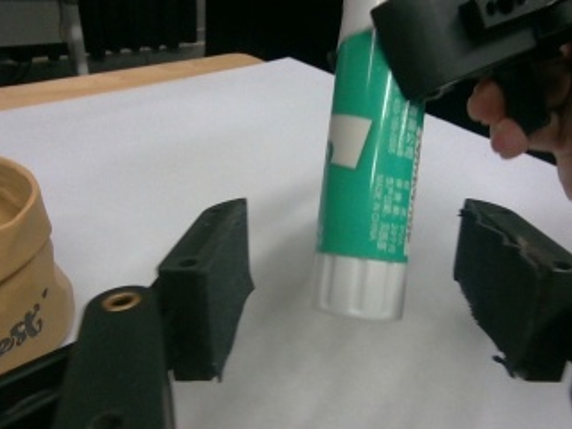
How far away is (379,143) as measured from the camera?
9.6 cm

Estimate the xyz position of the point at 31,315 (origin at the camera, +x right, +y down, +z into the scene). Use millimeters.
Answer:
(-97, 39, 157)

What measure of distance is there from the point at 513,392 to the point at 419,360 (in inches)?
2.00

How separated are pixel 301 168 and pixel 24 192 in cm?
21.8

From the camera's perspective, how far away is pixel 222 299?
81 millimetres

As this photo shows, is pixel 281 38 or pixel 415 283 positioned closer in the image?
pixel 415 283

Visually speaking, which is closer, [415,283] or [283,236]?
[415,283]

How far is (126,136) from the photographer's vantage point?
345mm

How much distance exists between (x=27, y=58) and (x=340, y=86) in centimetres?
230.3

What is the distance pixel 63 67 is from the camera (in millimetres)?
1970

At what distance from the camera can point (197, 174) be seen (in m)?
0.32

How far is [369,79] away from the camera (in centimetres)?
9.7

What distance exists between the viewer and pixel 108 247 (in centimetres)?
24.0

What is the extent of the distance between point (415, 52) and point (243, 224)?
0.06 meters

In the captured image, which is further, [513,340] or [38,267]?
[38,267]

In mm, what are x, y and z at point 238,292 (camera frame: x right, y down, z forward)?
(-11, 18, 94)

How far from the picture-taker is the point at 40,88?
437mm

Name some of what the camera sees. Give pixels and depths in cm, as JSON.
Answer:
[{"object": "green-and-white plastic glue stick", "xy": [367, 179], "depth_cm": 9.6}]
